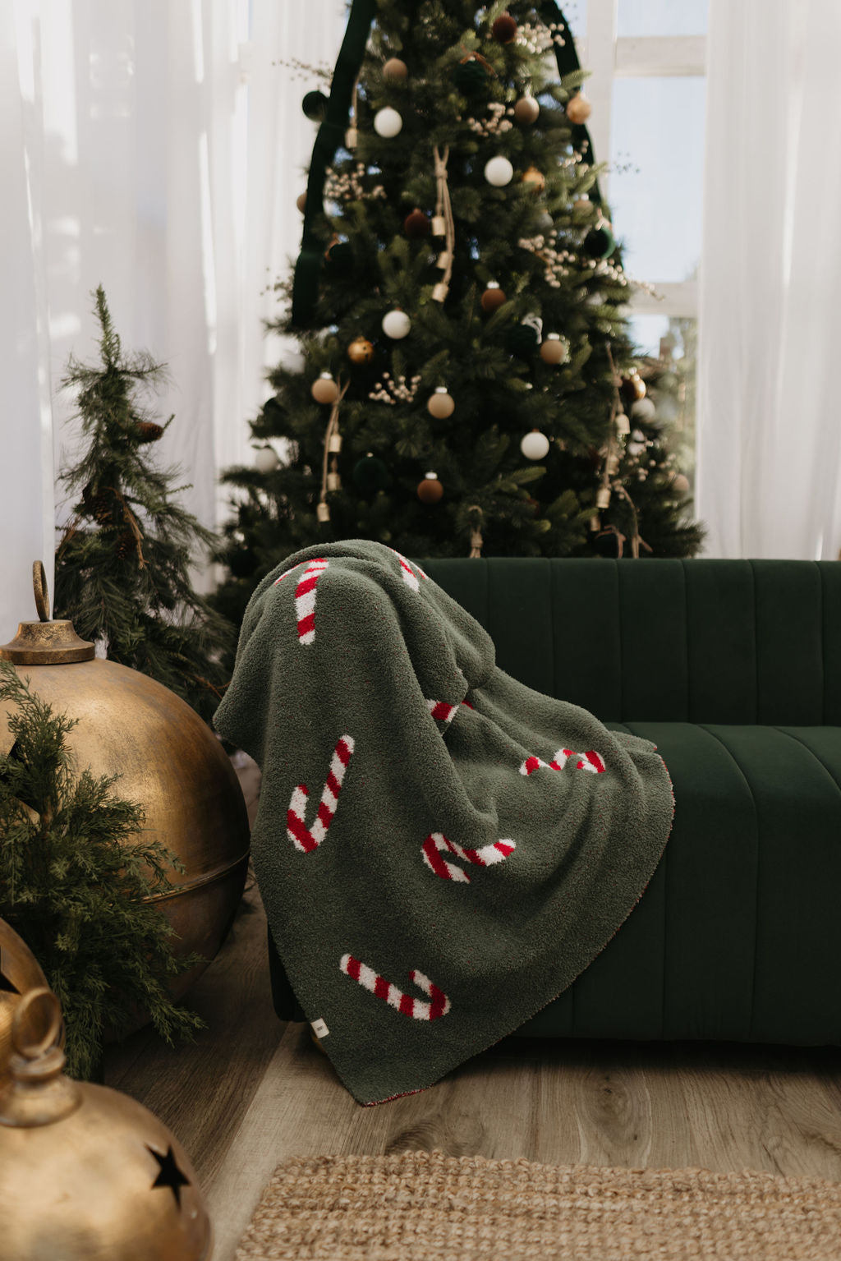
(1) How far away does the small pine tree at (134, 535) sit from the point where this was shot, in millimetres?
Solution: 2593
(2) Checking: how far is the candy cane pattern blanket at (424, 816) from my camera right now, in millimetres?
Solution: 2073
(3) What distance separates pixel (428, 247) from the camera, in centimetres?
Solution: 308.9
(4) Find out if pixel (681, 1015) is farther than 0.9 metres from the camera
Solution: Yes
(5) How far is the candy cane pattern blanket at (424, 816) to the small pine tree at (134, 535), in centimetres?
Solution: 86.7
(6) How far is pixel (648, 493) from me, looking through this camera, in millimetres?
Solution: 3283
